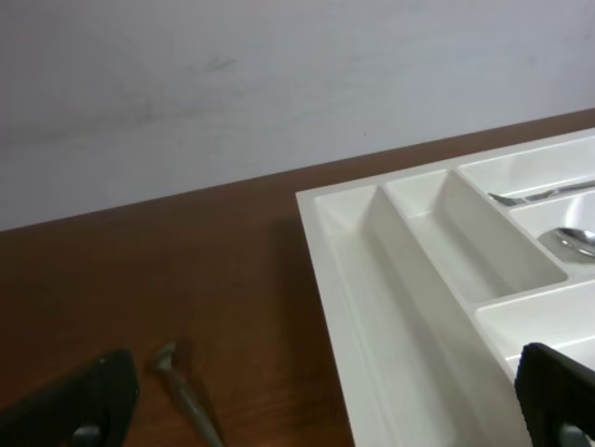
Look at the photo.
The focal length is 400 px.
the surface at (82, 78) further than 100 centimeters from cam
no
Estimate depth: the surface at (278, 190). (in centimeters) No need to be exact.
57 centimeters
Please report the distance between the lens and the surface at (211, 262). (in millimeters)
450 millimeters
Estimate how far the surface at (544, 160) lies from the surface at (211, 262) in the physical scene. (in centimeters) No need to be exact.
39 centimeters
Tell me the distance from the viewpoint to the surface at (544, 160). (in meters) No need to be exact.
0.43 meters
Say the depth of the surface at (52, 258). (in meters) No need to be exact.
0.52 meters
